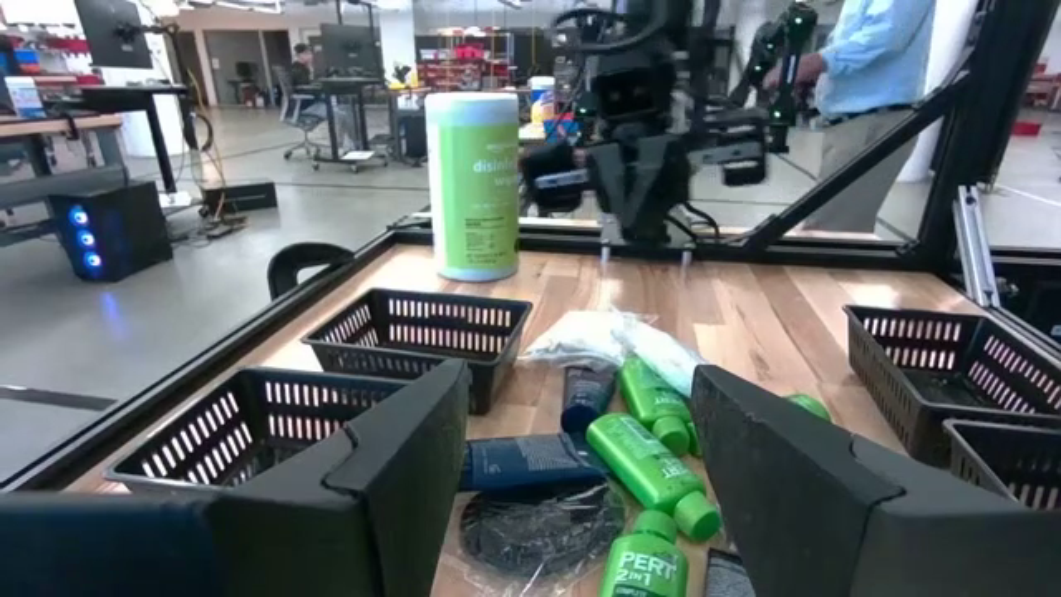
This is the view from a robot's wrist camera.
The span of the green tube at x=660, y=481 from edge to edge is 0.034 m.
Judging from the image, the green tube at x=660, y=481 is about 0.101 m long.
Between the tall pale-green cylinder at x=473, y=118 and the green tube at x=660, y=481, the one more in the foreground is the green tube.
